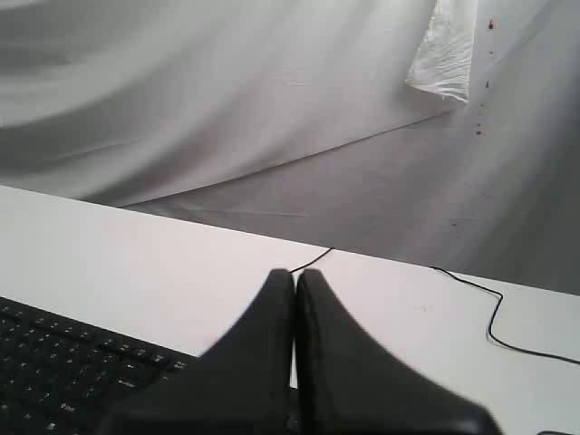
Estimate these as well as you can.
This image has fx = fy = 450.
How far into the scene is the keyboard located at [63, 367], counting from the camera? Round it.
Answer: Roughly 40cm
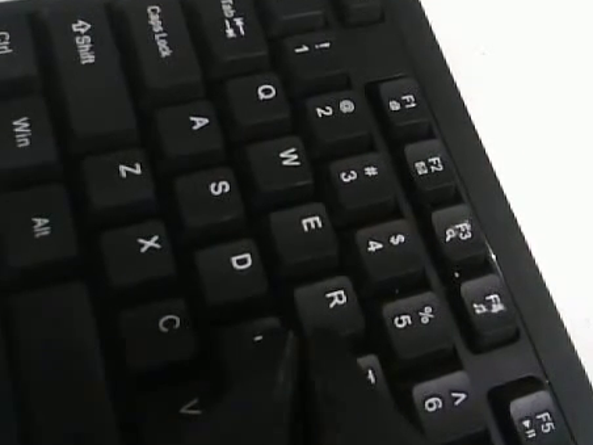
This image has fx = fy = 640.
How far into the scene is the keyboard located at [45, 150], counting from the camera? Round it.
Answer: Roughly 15cm
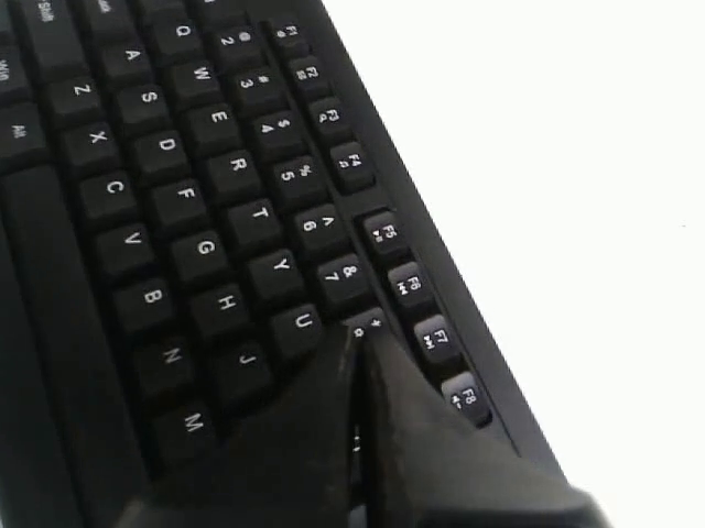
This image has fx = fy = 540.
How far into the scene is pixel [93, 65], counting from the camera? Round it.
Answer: Roughly 18cm
